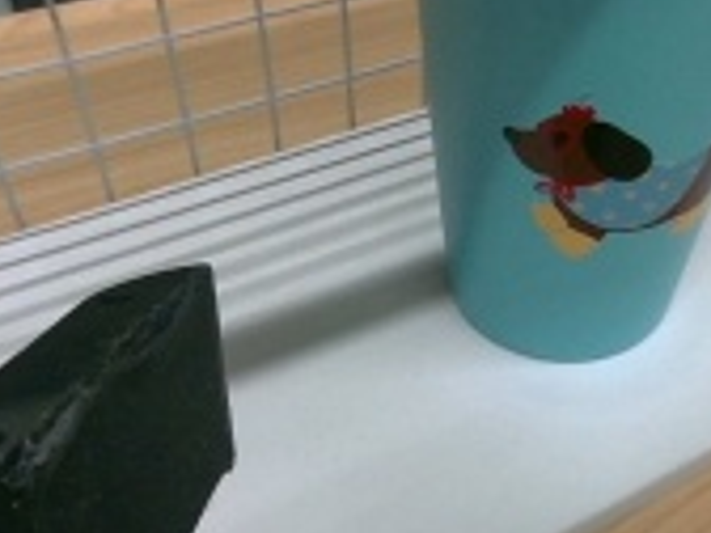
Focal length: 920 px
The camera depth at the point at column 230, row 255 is 0.27 m.
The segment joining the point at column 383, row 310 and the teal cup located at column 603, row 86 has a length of 0.10 m.
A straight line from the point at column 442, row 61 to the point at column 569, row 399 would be 0.09 m long.
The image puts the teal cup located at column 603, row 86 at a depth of 0.16 m.
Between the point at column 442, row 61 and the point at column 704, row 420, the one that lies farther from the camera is the point at column 704, row 420.
